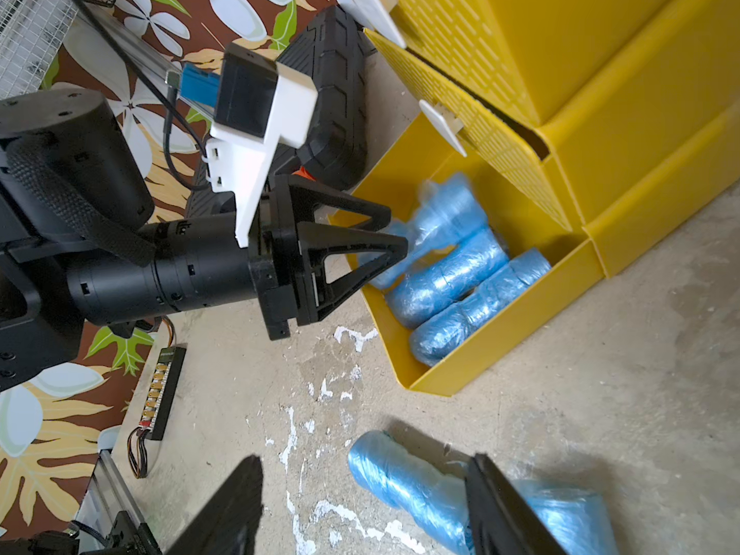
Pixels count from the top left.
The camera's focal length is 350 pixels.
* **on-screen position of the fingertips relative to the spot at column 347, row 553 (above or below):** above
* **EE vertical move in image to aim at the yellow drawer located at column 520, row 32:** up
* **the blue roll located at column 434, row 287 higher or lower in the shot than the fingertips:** higher
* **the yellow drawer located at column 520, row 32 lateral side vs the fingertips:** right
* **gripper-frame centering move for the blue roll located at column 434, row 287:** 54 mm right, 39 mm down
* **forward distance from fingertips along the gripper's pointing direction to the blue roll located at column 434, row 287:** 176 mm
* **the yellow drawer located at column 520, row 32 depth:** 91 mm
